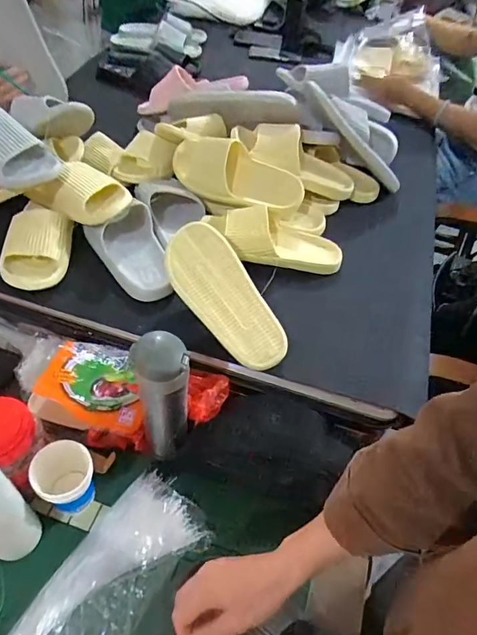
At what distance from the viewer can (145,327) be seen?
691mm

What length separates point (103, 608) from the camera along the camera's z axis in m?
0.509

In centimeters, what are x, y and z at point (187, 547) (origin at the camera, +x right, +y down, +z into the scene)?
(-6.8, 30.0, 55.7)

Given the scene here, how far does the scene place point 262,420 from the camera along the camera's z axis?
628 mm

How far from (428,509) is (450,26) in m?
1.623

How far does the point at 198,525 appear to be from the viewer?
0.570 meters

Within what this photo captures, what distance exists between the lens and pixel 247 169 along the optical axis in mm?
830

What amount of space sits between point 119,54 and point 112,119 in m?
0.221

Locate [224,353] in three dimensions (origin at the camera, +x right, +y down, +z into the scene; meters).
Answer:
(-0.021, 0.055, 0.658)

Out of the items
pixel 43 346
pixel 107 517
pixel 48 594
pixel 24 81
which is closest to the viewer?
pixel 48 594

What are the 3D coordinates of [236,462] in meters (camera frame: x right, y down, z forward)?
(-0.003, 0.199, 0.595)

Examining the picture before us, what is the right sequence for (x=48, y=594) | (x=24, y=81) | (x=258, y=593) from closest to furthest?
(x=258, y=593) → (x=48, y=594) → (x=24, y=81)

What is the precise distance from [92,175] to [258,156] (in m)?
0.312

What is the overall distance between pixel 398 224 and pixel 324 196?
28.4cm

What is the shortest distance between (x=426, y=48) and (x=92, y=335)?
1360mm

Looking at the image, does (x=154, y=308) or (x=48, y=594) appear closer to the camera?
(x=48, y=594)

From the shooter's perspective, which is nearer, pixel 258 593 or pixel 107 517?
pixel 258 593

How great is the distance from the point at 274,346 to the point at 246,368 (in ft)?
0.179

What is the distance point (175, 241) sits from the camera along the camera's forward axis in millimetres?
682

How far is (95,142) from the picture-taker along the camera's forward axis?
0.902m

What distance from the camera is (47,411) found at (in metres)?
0.586

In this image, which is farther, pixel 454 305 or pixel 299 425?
pixel 454 305

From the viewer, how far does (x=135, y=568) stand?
538 millimetres
